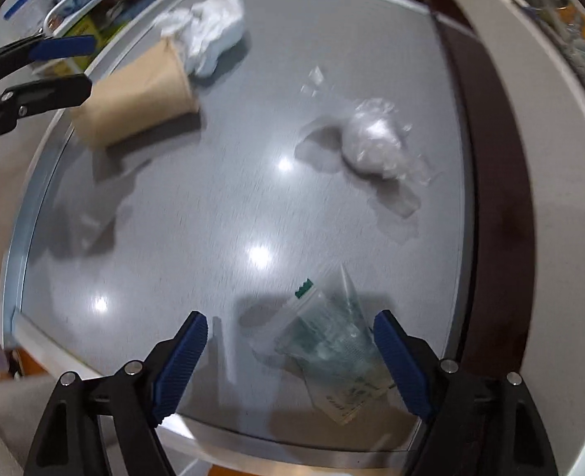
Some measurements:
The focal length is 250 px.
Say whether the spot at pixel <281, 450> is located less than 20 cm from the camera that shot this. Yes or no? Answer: yes
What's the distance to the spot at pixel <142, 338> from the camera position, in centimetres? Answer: Approximately 12.7 cm.
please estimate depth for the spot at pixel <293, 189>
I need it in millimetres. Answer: 150 mm, roughly.
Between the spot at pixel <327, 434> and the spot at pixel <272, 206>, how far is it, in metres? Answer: ~0.142 m
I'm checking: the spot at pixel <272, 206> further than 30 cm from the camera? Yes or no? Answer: no
